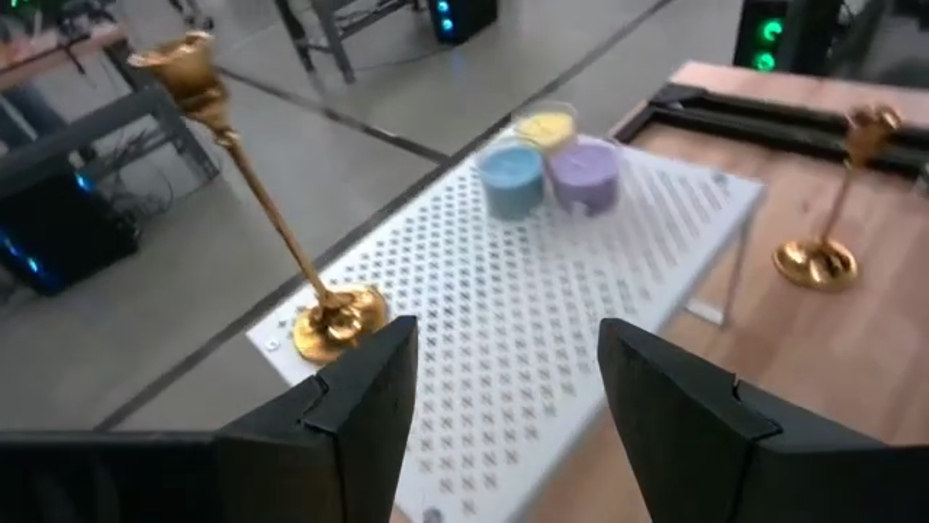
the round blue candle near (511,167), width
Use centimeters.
4.5
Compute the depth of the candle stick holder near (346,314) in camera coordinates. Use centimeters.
32.1
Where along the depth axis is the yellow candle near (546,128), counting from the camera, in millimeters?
386
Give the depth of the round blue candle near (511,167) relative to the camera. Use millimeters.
364
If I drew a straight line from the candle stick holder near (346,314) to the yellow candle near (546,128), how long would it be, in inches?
8.6
